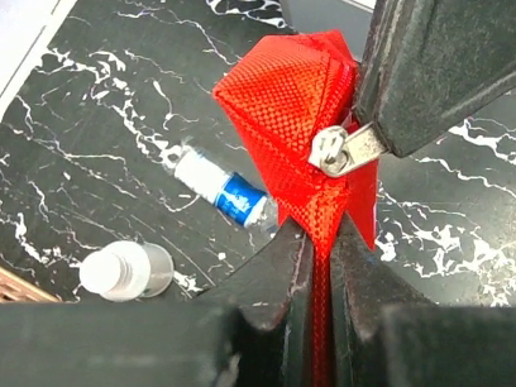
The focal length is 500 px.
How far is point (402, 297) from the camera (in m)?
0.08
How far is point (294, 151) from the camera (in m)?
0.10
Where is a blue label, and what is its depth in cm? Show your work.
Pixel: (238, 197)
Edges: (227, 214), (249, 183)
Size in the image = sqrt((249 - 227)**2 + (214 - 183)**2) = 38 px
Real size ~ 3.2 cm
Depth = focal length * real size / size in the image = 500 * 3.2 / 38 = 42.1 cm
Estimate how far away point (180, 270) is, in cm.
44.1
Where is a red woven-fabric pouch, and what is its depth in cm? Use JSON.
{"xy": [288, 90], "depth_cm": 10.4}
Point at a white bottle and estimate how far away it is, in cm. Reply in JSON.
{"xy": [128, 270], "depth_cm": 36.0}
